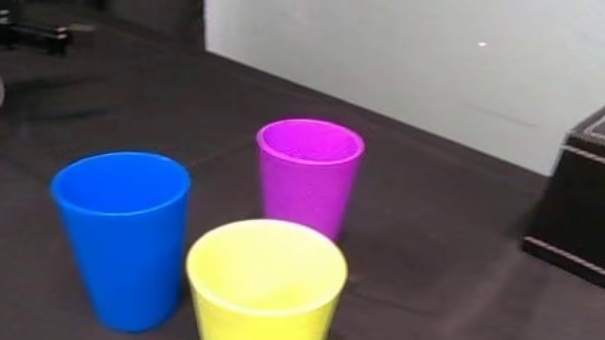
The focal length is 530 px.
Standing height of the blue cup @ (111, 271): 0.082 m.
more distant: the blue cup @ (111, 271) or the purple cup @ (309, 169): The purple cup.
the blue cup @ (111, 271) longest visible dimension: 0.094 m.
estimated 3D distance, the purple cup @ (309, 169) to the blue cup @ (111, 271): 0.119 m.
